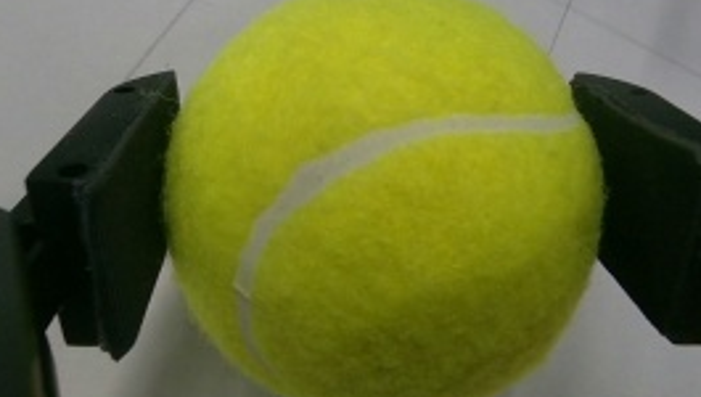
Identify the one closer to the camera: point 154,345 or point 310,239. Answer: Point 310,239.
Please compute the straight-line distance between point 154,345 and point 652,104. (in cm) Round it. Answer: 10 centimeters.
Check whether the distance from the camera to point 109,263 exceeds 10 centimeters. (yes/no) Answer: No.
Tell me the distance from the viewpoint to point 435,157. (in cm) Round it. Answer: 7 centimeters.
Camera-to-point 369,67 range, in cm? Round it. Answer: 8 centimeters.
